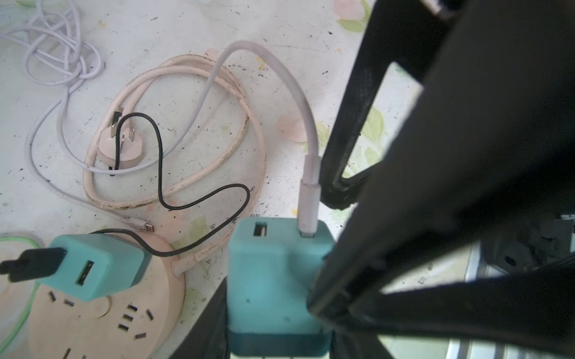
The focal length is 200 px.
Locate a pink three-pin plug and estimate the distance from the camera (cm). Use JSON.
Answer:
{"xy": [124, 147], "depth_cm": 19.1}

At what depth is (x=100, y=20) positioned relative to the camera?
25.6 centimetres

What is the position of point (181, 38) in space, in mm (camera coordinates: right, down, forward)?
(-125, -158, 253)

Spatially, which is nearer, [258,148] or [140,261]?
[140,261]

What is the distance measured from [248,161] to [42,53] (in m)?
0.268

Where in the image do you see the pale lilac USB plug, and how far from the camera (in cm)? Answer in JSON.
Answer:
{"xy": [309, 199], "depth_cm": 7.4}

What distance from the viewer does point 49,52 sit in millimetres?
241

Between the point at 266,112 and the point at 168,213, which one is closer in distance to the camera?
the point at 168,213

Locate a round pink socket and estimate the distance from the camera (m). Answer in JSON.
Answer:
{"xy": [93, 326], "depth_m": 0.151}

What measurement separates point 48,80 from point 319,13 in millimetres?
338

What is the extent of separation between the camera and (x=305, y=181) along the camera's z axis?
75 mm

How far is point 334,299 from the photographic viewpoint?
4.8cm

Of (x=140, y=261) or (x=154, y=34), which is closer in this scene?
(x=140, y=261)

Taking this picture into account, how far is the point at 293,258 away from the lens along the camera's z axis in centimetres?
6.9

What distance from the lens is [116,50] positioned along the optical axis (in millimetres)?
245

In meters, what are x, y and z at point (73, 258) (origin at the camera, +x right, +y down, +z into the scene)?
(-0.123, 0.048, 0.120)

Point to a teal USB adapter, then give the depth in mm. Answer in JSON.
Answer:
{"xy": [273, 280], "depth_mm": 70}

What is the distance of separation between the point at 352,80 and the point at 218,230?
0.564 feet

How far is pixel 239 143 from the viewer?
0.708 ft

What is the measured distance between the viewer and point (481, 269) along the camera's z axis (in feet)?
0.645

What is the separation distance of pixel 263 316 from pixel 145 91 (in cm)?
25.8
